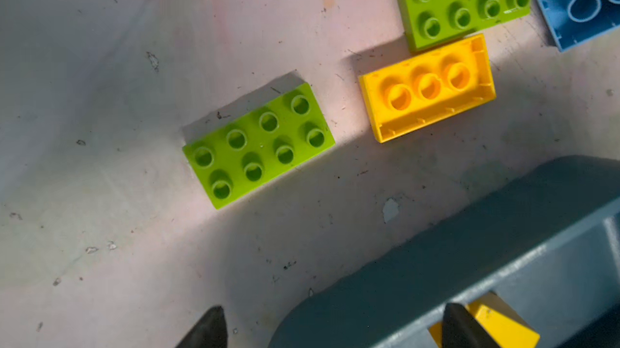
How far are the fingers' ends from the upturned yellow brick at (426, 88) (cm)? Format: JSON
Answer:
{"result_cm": 11.1}
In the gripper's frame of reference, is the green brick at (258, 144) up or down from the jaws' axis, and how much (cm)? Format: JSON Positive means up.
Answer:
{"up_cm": 1.3}
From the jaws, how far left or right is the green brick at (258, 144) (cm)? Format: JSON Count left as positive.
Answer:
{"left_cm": 3.4}
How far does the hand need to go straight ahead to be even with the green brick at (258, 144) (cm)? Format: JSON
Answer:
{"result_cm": 7.3}
